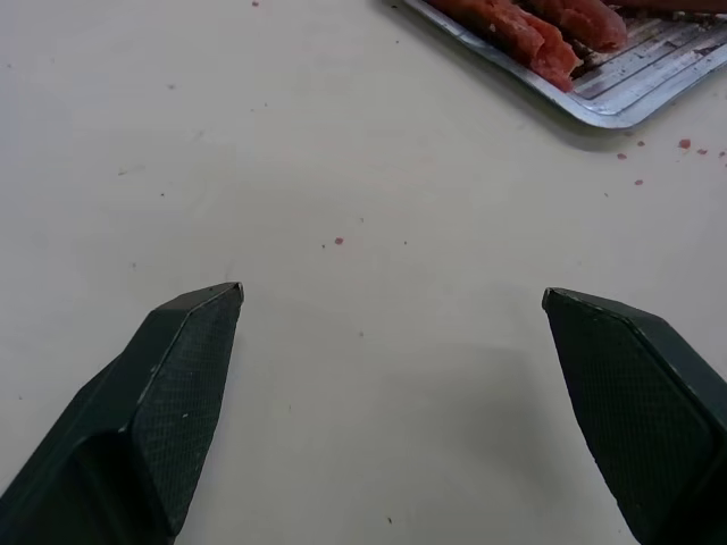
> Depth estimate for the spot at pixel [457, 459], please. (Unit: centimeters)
9.5 centimeters.
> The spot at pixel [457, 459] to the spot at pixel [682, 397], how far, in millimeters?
47 millimeters.
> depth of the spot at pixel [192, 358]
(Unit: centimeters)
7.5 centimeters.
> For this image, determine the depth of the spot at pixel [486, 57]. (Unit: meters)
0.173 meters.
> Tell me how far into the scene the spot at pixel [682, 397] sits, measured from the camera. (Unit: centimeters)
6.1 centimeters.
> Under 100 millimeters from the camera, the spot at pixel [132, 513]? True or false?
True.
